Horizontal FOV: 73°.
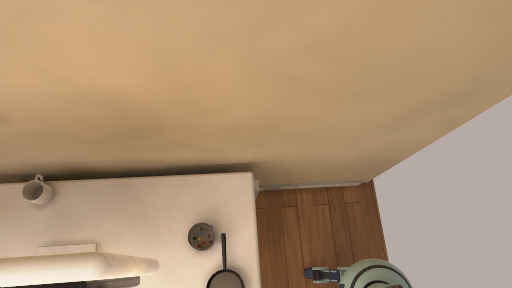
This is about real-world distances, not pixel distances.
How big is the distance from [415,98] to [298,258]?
5.017 feet

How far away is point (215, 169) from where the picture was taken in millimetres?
2008

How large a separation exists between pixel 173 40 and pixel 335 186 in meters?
2.03

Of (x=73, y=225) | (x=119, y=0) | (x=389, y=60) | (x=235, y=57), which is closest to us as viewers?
(x=119, y=0)

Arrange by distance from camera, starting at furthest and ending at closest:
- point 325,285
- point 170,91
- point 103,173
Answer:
1. point 325,285
2. point 103,173
3. point 170,91

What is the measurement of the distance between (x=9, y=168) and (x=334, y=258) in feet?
6.74

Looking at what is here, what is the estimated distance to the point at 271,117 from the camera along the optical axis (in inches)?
53.37

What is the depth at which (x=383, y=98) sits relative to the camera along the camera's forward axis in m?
1.26

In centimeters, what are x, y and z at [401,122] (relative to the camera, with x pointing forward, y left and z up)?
(150.8, -63.9, 9.4)

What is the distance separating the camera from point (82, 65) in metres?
0.93

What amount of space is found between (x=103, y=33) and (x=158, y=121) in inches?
20.78

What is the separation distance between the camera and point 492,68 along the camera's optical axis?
3.646 ft

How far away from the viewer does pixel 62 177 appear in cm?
193.8

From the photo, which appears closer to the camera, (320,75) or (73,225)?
(320,75)

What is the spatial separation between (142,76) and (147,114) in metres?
0.27

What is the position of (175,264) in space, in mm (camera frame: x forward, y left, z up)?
(1636, 383, -574)

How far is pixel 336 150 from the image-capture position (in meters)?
1.83

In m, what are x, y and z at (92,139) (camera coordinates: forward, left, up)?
(1.438, 0.685, 0.019)

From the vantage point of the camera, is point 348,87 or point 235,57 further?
point 348,87

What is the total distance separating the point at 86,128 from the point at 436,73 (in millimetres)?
1271

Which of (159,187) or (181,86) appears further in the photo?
(159,187)

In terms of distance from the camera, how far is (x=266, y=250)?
242.3 centimetres

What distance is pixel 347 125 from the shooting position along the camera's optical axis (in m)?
1.50
